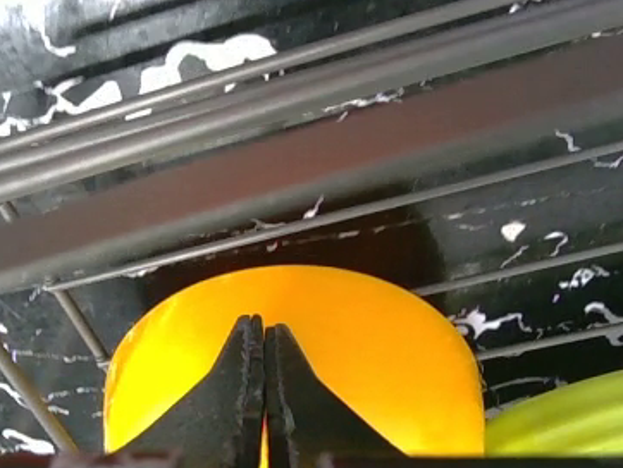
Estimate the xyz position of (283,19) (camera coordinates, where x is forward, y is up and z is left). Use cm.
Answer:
(16.1, 5.1, 0.7)

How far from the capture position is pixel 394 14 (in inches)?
6.36

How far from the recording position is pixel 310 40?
0.539 feet

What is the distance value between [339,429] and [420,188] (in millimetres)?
113

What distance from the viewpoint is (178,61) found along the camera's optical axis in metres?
0.17

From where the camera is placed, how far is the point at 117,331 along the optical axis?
0.22 meters

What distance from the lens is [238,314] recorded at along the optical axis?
0.16m

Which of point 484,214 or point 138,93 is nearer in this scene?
point 138,93

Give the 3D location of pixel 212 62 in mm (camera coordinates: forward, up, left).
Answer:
(167, 42, 25)

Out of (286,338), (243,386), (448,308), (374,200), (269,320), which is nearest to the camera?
(243,386)

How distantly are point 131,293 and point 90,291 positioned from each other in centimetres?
1.3

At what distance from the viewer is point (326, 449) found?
0.261 feet

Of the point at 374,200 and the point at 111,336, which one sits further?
the point at 111,336

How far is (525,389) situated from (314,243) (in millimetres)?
97

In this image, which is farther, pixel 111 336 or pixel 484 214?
pixel 111 336

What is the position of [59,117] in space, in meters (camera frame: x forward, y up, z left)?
(0.173, 0.030, 0.066)

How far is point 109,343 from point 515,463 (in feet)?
0.67

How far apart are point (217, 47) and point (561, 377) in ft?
0.52

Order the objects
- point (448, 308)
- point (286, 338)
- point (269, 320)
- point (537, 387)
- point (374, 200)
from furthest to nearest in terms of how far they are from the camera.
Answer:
1. point (537, 387)
2. point (448, 308)
3. point (374, 200)
4. point (269, 320)
5. point (286, 338)

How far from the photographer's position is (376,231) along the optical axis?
0.647 ft

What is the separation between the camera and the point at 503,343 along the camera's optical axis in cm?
22.4

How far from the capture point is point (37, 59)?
0.539 ft

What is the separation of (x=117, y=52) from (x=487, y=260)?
0.394ft
